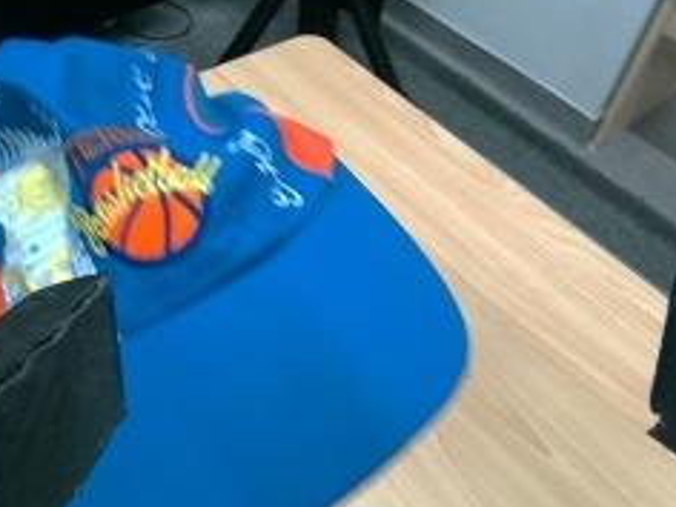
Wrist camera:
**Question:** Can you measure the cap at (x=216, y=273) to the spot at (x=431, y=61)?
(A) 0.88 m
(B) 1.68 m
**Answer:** B

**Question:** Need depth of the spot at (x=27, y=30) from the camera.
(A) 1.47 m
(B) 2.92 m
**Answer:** A

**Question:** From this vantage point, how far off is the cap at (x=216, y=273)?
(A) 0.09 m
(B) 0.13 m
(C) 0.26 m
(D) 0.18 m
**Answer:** D

